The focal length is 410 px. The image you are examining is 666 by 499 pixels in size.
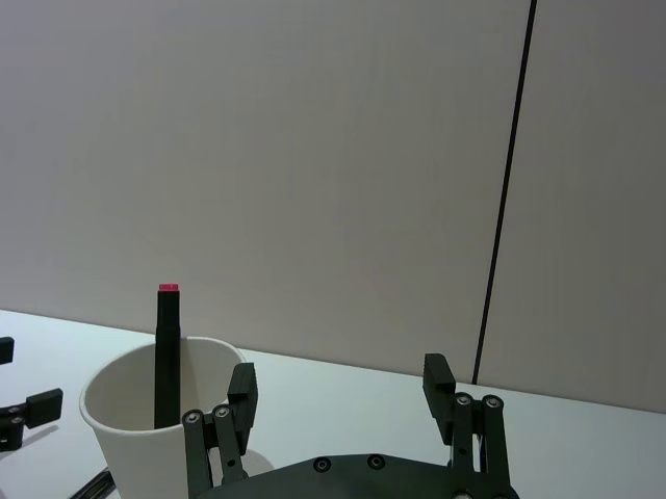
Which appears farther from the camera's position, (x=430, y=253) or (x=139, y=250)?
(x=139, y=250)

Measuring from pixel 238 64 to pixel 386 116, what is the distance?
0.453ft

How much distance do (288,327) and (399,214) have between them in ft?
0.569

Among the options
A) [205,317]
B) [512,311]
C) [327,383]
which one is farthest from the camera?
[205,317]

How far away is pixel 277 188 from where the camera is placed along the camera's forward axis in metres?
0.389

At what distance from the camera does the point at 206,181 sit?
40.6cm

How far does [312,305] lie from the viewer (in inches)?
16.64

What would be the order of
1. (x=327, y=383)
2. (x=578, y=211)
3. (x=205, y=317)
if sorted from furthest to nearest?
1. (x=205, y=317)
2. (x=327, y=383)
3. (x=578, y=211)

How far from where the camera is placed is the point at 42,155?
447 millimetres

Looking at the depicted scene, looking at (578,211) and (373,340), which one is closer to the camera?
(578,211)

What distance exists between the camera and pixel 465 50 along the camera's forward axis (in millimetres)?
309

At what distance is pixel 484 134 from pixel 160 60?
0.295m

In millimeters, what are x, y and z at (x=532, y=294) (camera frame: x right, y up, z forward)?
(177, -39, 359)

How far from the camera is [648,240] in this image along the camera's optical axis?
0.319m

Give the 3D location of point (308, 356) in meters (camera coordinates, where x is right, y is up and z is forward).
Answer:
(-0.024, -0.116, 0.447)

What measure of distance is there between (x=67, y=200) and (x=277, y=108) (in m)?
0.278

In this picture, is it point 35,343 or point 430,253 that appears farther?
point 35,343

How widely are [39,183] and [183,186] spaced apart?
0.619 ft

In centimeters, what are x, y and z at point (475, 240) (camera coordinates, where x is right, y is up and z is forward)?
(12.6, 0.8, 35.6)

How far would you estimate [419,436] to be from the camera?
35.1 centimetres

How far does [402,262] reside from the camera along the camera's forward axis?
1.249 ft

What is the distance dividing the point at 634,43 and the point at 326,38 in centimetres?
22.1

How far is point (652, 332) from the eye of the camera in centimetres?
34.2
